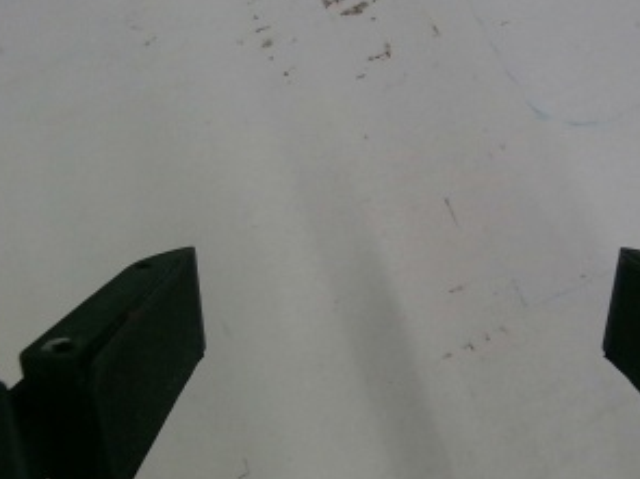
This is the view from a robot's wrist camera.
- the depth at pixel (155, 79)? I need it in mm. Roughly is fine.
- 271 mm
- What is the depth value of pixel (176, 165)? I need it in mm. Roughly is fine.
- 256 mm
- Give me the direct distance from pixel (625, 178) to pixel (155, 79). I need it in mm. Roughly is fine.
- 258 mm
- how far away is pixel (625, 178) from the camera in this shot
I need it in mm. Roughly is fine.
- 228 mm
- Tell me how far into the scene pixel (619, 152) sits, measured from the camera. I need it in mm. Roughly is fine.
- 232 mm
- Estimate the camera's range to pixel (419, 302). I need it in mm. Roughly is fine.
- 224 mm
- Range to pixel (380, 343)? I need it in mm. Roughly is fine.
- 221 mm
